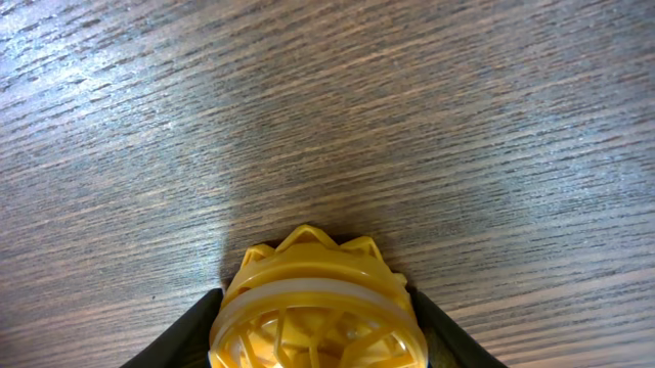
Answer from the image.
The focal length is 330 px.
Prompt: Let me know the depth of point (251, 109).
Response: about 0.073 m

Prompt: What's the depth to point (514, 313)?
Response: about 0.097 m

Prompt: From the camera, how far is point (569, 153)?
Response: about 0.074 m

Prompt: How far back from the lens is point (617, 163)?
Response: about 0.075 m

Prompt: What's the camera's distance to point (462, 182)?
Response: about 0.079 m

